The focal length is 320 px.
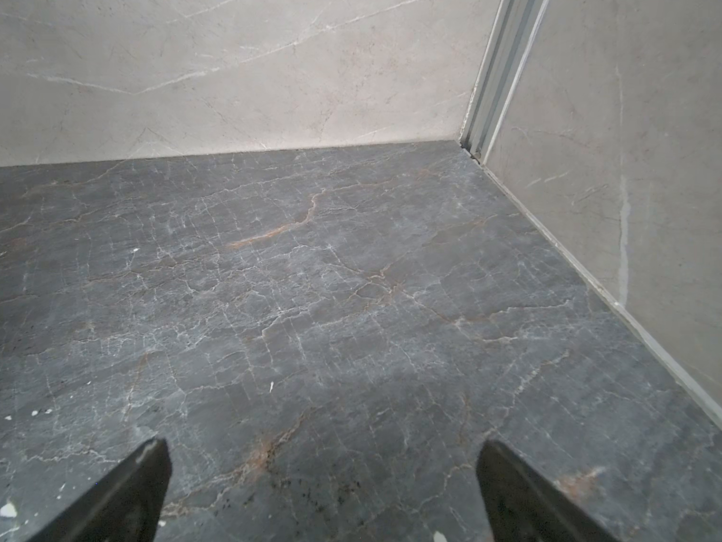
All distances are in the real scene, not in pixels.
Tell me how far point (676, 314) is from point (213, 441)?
0.366 meters

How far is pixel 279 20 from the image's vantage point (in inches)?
13.37

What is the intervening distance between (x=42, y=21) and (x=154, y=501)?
0.441 metres

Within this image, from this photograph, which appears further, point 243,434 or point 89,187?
point 89,187

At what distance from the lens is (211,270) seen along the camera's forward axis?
252 millimetres

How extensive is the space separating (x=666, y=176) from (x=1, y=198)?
617 millimetres

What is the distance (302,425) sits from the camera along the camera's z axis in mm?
182

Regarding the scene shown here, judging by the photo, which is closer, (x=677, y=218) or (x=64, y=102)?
(x=677, y=218)

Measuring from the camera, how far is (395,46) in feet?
1.270

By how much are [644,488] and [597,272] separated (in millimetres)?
217

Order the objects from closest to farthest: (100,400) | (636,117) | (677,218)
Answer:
1. (100,400)
2. (677,218)
3. (636,117)

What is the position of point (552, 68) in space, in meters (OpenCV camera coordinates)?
(0.211, -0.211, 0.381)

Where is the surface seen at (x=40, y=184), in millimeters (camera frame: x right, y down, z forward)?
(-348, -87, 311)

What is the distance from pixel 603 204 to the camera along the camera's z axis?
1.123ft

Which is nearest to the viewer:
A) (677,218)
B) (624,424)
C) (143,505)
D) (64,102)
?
(143,505)

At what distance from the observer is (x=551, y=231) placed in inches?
15.82

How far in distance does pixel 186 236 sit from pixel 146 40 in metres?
0.214

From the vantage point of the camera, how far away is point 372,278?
26.5 centimetres

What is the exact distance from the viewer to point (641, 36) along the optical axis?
0.301 meters

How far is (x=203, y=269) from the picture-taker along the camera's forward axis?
0.252 meters

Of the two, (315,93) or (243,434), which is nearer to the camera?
(243,434)

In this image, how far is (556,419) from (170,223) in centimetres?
33.4

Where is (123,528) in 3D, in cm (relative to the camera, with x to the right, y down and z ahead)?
(-5.4, 5.5, 6.7)
